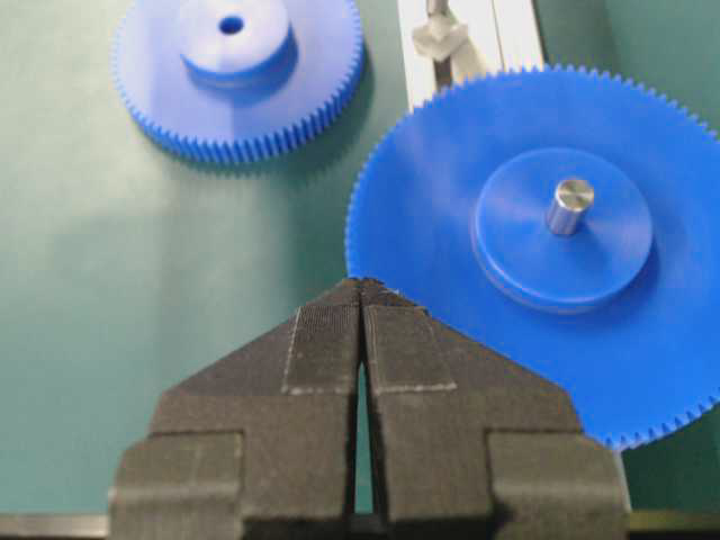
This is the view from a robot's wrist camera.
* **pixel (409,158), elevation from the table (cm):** 5.5
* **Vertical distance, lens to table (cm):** 28.1
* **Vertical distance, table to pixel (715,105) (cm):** 0.0
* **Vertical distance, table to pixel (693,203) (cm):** 5.4
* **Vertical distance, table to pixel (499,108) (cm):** 5.5
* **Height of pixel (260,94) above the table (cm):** 1.9
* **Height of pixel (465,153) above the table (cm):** 5.5
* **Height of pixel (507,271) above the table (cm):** 6.1
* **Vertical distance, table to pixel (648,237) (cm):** 6.2
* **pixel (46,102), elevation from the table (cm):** 0.0
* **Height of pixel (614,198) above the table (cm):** 6.2
